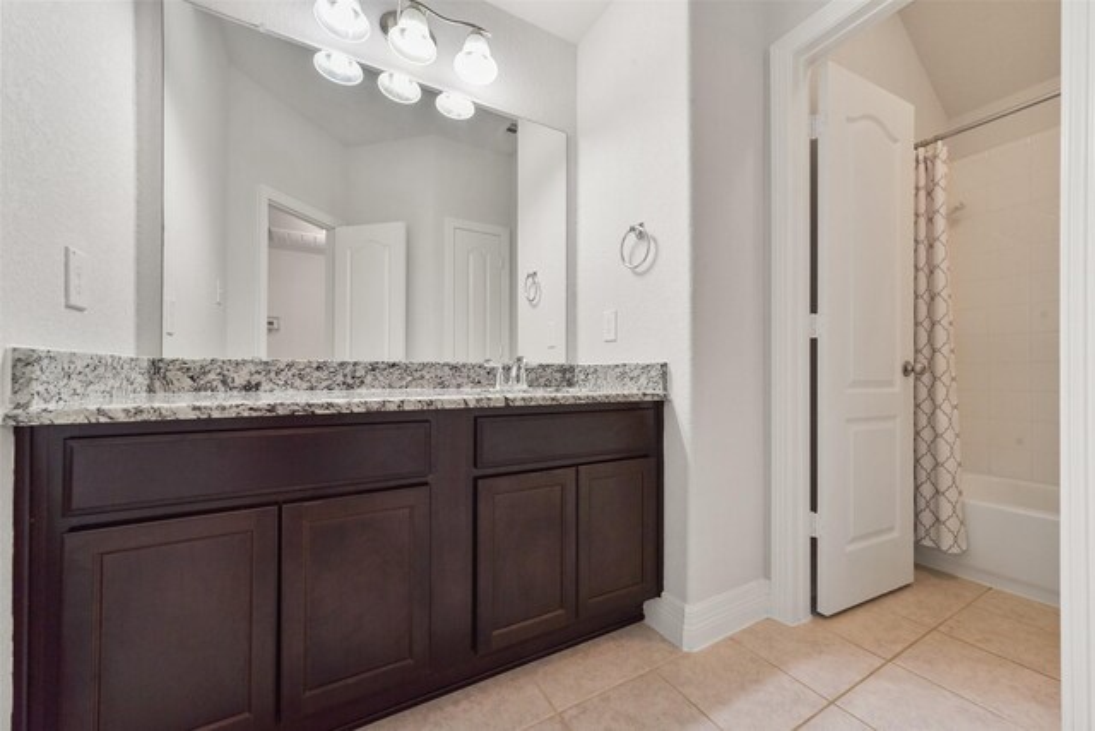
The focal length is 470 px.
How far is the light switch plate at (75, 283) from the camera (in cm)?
99.6
